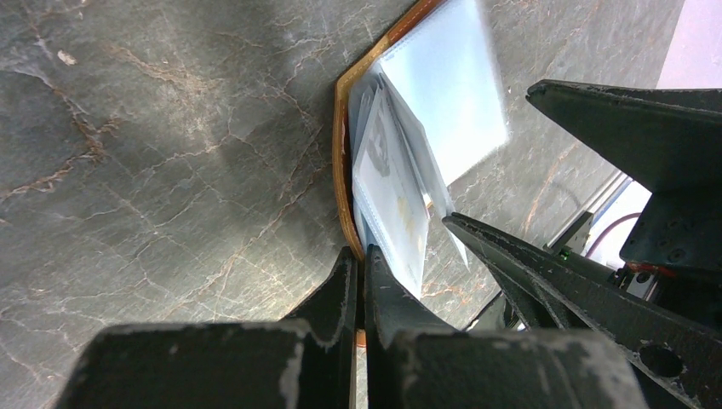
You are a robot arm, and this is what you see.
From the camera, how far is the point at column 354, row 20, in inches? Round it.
6 in

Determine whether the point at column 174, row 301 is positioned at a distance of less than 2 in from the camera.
no

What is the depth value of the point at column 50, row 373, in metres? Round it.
0.12 m

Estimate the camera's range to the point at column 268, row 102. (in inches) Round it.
5 in

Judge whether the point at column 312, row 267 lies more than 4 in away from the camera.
yes

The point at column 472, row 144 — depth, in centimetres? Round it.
24 cm

